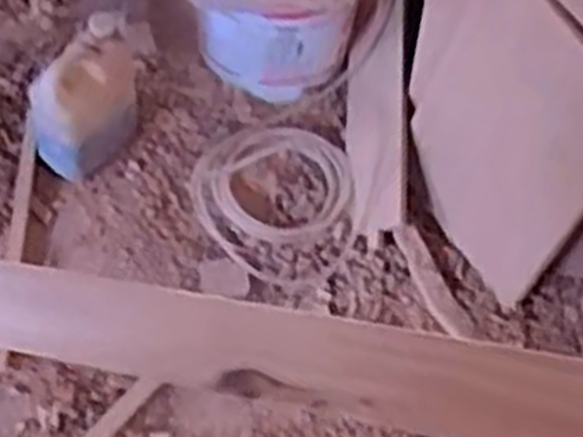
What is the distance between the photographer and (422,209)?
5.803 ft

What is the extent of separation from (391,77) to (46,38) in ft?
1.98

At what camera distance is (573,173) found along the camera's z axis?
153.1cm

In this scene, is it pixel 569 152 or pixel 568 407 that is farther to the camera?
pixel 569 152

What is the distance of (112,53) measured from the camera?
1601 mm

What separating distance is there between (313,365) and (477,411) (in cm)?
6.5

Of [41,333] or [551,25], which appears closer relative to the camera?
[41,333]

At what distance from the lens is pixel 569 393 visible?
380 mm

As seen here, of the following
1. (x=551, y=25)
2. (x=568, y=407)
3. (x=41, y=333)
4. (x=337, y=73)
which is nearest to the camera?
(x=568, y=407)

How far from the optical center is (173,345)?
0.43m

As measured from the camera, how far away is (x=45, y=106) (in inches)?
62.00

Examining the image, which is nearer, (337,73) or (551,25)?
(551,25)

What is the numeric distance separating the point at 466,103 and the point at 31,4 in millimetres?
744

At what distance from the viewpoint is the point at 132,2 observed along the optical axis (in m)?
1.91

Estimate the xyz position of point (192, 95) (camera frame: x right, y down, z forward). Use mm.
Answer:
(-175, -218, 1842)

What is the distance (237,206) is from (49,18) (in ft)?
1.53

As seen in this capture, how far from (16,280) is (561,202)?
1.21m

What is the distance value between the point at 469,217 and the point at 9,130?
77.4 centimetres

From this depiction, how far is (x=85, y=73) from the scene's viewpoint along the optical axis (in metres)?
1.59

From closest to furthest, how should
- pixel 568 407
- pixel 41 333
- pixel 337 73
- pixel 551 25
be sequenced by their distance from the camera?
1. pixel 568 407
2. pixel 41 333
3. pixel 551 25
4. pixel 337 73

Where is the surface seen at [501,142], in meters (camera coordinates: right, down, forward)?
(0.326, -0.118, 1.634)

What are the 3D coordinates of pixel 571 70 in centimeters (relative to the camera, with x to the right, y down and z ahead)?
(39.7, -21.1, 150.0)

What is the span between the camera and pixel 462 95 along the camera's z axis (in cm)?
170.2
